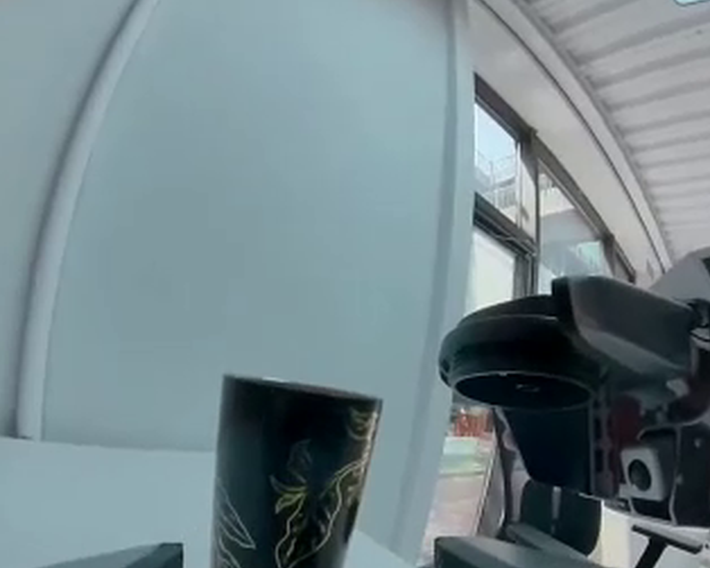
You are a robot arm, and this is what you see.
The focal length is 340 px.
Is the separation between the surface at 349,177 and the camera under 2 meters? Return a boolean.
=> True
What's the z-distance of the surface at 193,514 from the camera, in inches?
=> Looks like 11.8 inches.
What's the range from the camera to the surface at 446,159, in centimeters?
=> 109.2 centimeters from the camera.
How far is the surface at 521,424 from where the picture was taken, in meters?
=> 0.200 meters from the camera.
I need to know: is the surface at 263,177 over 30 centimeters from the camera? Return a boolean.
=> True
